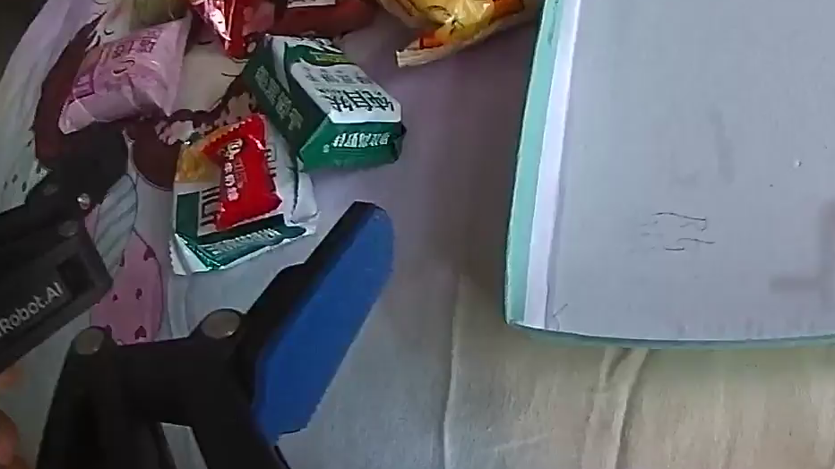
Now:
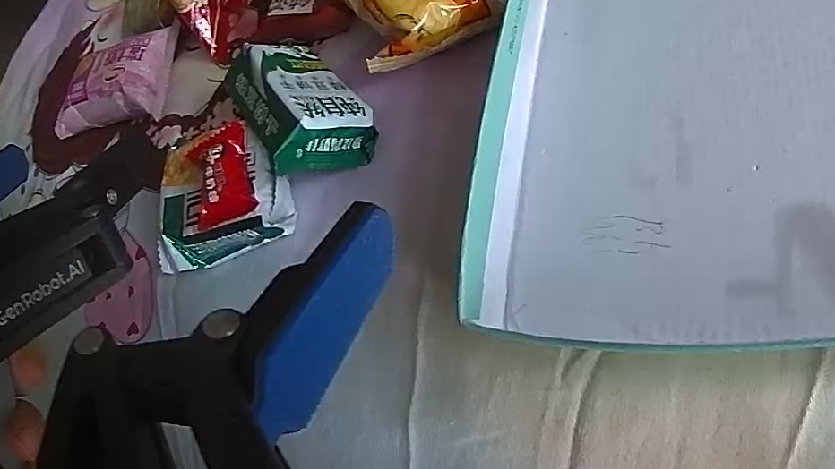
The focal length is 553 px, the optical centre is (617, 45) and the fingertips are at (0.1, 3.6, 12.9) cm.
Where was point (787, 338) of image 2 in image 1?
[833, 332]
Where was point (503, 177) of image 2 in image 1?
[543, 174]
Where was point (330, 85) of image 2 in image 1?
[356, 79]
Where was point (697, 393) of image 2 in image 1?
[745, 389]
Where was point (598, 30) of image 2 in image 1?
[632, 25]
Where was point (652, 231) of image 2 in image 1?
[696, 227]
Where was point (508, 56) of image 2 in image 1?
[547, 50]
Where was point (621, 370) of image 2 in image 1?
[667, 369]
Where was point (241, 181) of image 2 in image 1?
[262, 178]
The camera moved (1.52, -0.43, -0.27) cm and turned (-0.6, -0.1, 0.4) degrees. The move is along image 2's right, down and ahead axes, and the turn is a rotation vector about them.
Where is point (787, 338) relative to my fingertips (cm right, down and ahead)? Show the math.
In image 1: (833, 332)
Lens distortion: too large to triangulate
Depth by eye ≈ 15.2 cm
Right of the camera ≈ 5.4 cm
Down from the camera ≈ 9.3 cm
From the fingertips = (right, down, depth) − fingertips = (5.4, 9.3, 15.2) − (0.1, 3.6, 12.9) = (5.3, 5.7, 2.3) cm
Between the fingers? no
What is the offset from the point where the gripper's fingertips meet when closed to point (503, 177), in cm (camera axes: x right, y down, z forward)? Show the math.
In image 1: (543, 174)
Lens distortion: small
Without the rotation = (543, 174) rotated by (0.6, 0.1, -0.4) degrees = (545, 168)
Parallax in x = 545 − 503 = 42 px
Pixels from centre = 545 − 617 = -72 px
Depth = (focal length × move right − pixels from centre × move ahead) / parallax = (553 × 1.52 − (-72) × (-0.27)) / 42 = (840.56 − 19.44) / 42 = 821.12 / 42 = 19.6 cm
Right of the camera ≈ -4.2 cm
Down from the camera ≈ 4.8 cm
From the fingertips = (right, down, depth) − fingertips = (-4.2, 4.8, 19.6) − (0.1, 3.6, 12.9) = (-4.3, 1.2, 6.7) cm
Between the fingers? no
